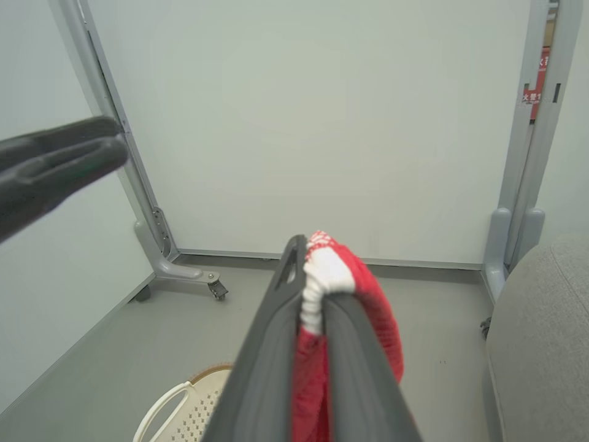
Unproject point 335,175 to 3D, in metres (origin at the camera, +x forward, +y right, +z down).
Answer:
(0.738, 0.100, -0.112)

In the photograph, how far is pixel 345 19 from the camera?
22.91 inches

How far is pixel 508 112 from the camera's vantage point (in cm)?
57.5

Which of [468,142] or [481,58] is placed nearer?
[481,58]

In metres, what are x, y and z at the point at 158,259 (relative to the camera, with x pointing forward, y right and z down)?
(0.882, -0.396, 0.114)

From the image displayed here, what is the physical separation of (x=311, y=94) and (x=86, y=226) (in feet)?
1.973

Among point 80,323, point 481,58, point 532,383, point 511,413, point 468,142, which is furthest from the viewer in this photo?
point 80,323

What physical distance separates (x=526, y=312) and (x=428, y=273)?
1.614ft

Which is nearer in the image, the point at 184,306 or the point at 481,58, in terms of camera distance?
the point at 481,58

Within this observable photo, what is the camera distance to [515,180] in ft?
2.061

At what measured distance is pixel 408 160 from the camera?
67.1 cm

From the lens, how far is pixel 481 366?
22.75 inches

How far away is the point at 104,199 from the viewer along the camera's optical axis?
0.743m

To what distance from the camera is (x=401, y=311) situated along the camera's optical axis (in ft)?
2.409

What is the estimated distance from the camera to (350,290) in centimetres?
8.2

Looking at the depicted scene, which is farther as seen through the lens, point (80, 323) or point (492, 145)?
point (80, 323)

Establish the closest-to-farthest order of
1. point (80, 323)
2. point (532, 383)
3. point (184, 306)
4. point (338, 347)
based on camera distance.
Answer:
point (338, 347)
point (532, 383)
point (80, 323)
point (184, 306)

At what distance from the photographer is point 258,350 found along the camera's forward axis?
0.066 m

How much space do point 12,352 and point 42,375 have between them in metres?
0.087

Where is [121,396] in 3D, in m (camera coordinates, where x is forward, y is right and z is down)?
(0.649, -0.376, 0.383)

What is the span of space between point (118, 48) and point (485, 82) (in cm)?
84.2

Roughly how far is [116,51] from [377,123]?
669 millimetres

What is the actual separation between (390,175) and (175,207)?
64.1 centimetres
